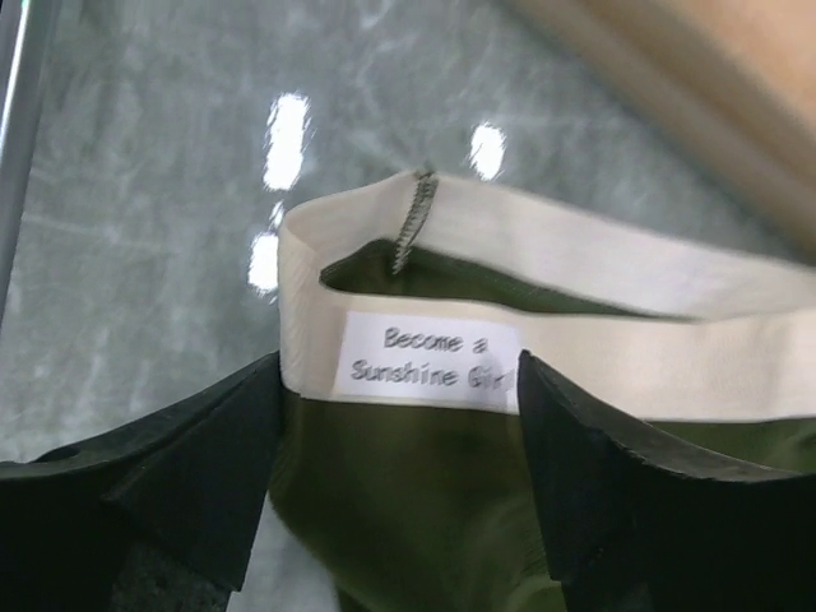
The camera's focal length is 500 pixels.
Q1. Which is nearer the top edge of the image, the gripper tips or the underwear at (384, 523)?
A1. The gripper tips

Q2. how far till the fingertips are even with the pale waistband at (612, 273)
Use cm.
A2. 5 cm

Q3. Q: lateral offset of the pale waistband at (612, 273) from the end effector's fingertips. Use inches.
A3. Right by 3 in

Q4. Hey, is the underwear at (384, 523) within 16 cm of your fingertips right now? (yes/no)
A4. Yes

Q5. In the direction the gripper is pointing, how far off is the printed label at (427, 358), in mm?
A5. 5 mm

